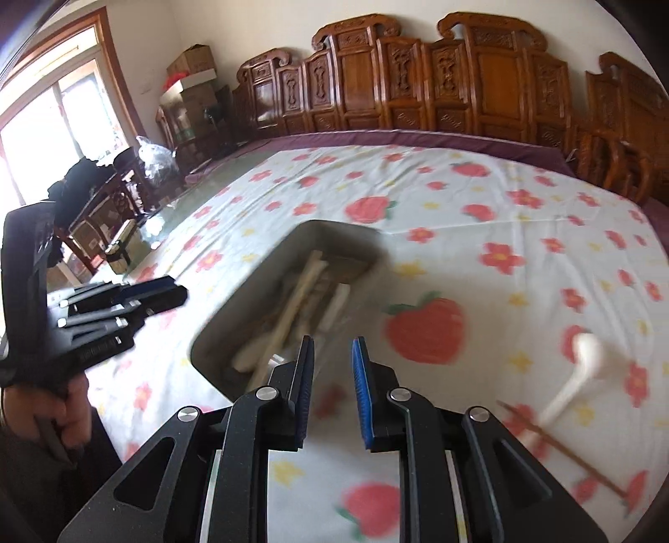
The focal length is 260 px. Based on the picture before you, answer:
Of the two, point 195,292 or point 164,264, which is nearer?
point 195,292

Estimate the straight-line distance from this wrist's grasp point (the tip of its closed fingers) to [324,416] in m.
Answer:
0.099

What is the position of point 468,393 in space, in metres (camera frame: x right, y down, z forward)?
(0.111, 0.091, 0.176)

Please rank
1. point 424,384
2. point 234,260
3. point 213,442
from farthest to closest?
point 234,260
point 424,384
point 213,442

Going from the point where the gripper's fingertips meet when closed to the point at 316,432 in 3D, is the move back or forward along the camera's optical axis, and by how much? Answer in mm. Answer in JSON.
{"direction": "forward", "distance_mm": 55}

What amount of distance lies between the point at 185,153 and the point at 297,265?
1.667 meters

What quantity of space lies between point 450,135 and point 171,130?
71.29 inches

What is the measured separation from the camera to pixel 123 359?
28.1cm

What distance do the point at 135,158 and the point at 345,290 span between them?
4.542ft

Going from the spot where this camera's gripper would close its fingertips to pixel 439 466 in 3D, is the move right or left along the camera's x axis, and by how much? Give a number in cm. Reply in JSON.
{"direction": "right", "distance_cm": 2.5}

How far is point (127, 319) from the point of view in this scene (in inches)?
4.95

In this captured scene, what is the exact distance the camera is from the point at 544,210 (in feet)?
0.988

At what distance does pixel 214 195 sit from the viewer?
2.046 feet

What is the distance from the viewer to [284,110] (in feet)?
4.434

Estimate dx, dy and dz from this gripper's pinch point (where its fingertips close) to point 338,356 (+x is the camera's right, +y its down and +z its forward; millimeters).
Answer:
(4, 32, 101)

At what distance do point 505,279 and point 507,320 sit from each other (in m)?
0.057

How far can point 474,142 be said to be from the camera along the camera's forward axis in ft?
2.618

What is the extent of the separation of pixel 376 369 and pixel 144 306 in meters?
0.159

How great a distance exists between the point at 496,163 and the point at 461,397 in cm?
50.4

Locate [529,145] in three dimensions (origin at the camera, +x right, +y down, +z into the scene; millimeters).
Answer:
(822, -570, 728)

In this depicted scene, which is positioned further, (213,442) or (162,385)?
(162,385)

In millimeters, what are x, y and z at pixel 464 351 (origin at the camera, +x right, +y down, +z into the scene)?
(117, 62, 202)

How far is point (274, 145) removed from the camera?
1295 millimetres

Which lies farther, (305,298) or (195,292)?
(195,292)

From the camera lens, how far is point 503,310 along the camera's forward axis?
0.217 m

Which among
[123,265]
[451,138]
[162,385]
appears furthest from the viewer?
[451,138]

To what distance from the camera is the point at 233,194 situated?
22.82 inches
